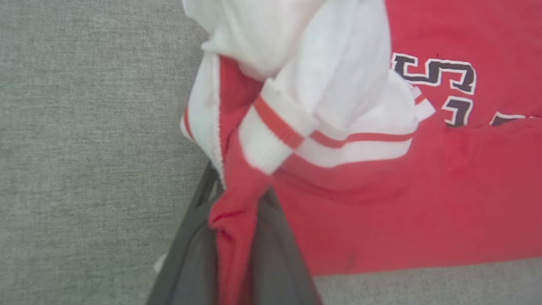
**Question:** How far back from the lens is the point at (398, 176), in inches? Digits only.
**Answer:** 7

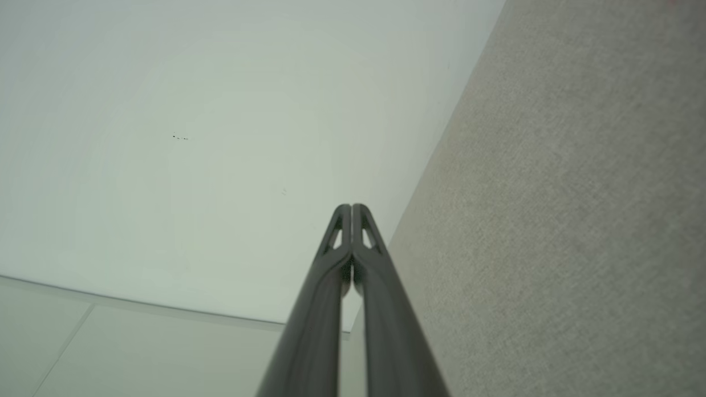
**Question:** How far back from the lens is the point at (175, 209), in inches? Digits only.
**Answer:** 29

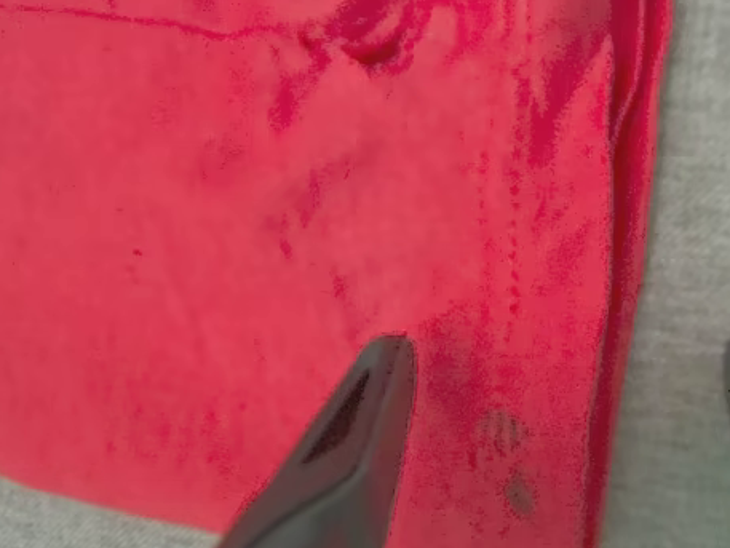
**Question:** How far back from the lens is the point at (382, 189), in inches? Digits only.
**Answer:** 5

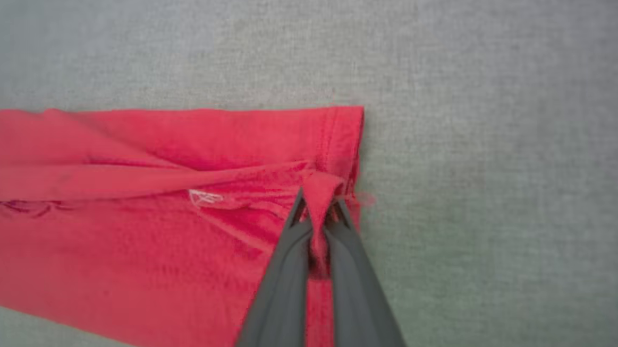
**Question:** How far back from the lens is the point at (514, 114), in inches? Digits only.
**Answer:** 4

